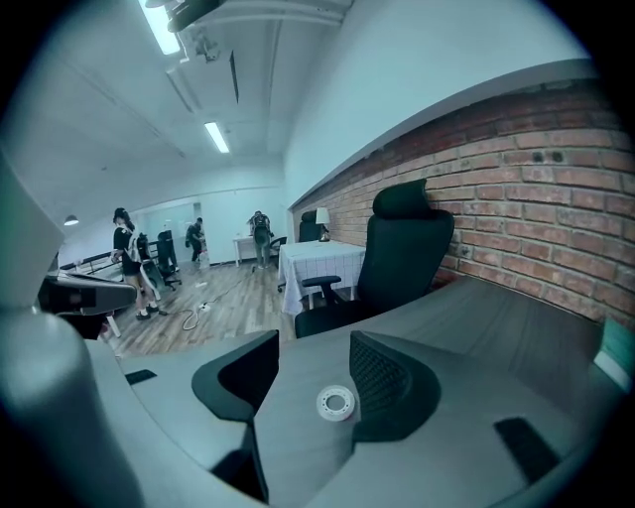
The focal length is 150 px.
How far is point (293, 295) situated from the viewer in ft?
3.069

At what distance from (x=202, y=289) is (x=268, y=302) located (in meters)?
1.396

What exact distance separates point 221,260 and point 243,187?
197.4 cm

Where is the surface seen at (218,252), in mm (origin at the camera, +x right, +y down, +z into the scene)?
(-2573, -43, 3499)

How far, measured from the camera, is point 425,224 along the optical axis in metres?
0.524

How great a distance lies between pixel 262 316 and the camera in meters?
1.468

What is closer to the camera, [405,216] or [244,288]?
[405,216]

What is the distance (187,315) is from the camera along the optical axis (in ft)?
4.643

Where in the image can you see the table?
(515, 337)

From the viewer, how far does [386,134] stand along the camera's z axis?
2.131ft

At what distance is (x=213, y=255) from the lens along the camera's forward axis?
11.398 ft

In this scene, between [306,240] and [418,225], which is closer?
[418,225]

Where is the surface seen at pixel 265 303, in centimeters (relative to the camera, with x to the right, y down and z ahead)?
(-63.6, 59.6, 172.4)

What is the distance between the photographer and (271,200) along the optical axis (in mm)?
3641

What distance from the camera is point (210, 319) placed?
1.369 meters

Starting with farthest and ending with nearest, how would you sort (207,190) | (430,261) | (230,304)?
(207,190)
(230,304)
(430,261)

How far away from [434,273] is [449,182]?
40.9 cm

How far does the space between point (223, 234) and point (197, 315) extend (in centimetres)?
255.8
